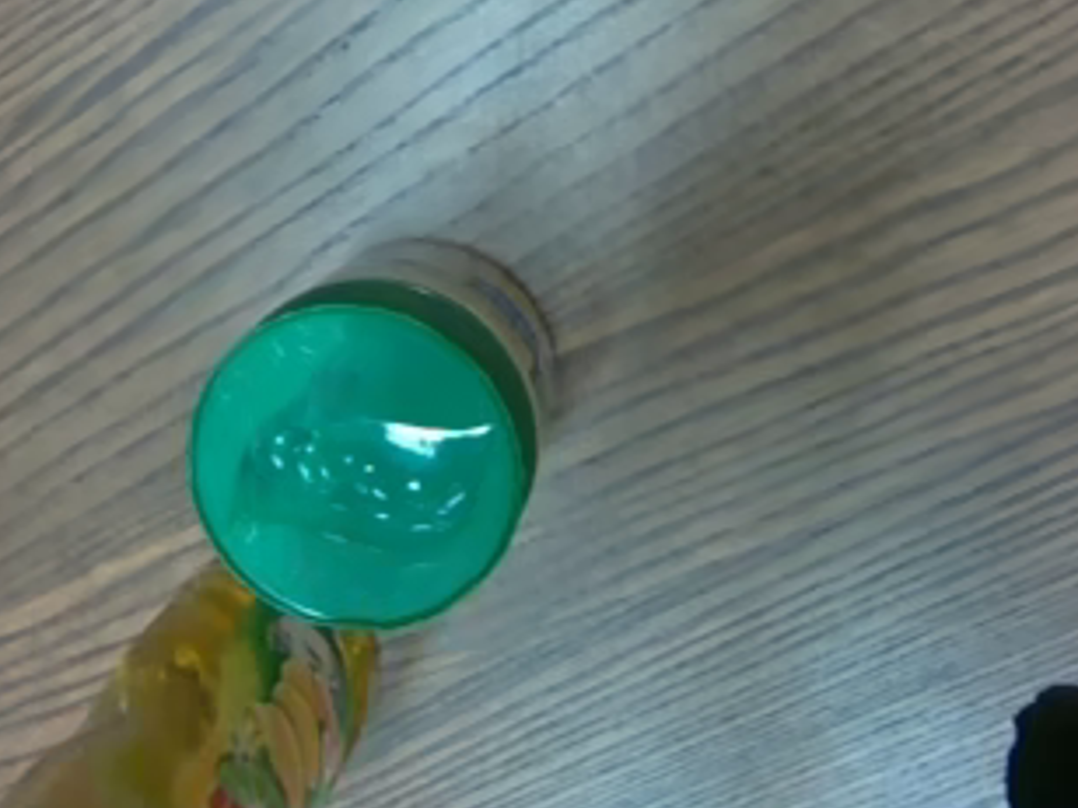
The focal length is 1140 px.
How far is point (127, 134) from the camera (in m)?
0.292
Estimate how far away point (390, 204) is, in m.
0.287
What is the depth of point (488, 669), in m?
0.310
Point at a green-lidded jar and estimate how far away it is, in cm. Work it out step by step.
Position in the image: (376, 404)
Endpoints: (266, 317), (501, 552)
Size in the image = sqrt((501 - 266)^2 + (552 - 317)^2) = 332 px
Actual size: about 6.2 cm
Distance = focal length * actual size / size in the image = 1140 * 6.2 / 332 = 21.3 cm
